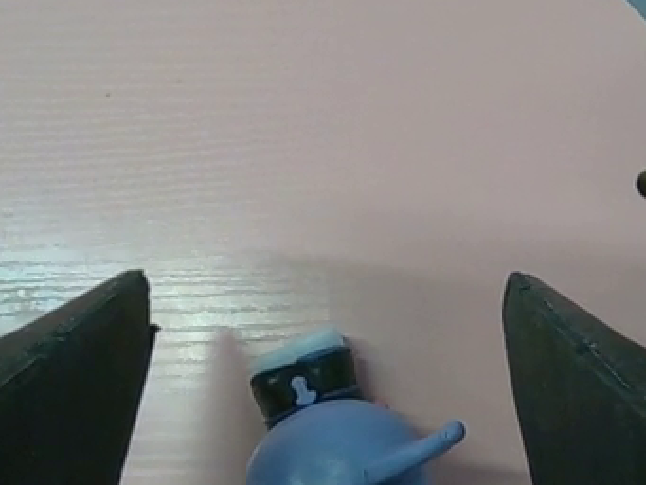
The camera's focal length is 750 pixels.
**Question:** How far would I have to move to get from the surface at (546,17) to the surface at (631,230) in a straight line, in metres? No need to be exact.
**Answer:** 0.06 m

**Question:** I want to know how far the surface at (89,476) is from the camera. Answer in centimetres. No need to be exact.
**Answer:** 12 cm

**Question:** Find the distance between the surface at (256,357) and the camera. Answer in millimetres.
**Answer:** 177 mm

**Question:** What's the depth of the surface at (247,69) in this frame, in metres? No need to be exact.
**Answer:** 0.20 m

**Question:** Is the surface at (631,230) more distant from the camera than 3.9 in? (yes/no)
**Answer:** Yes

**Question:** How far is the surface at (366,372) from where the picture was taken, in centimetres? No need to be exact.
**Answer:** 17 cm

